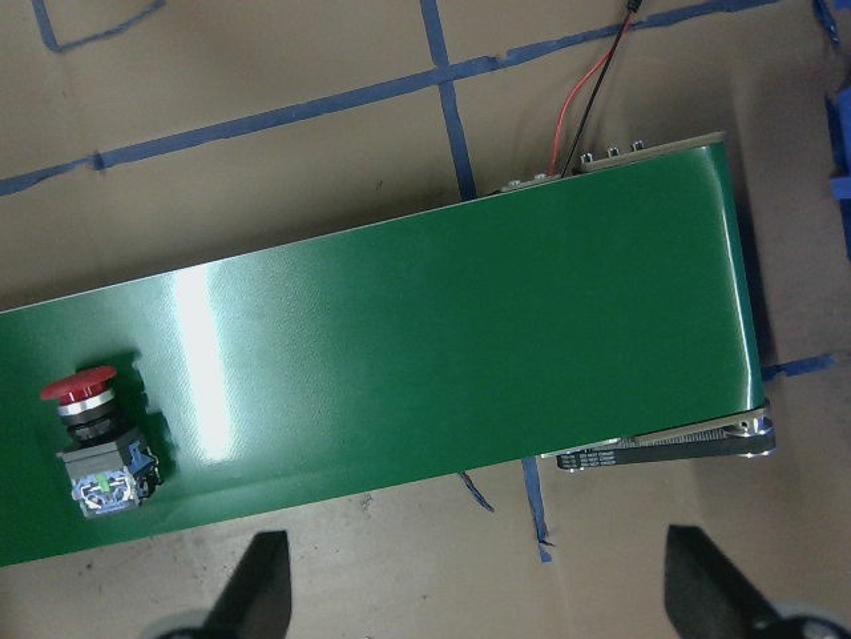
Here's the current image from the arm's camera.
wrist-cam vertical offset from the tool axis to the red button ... 0.6 cm up
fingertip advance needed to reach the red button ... 18.0 cm
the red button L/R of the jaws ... left
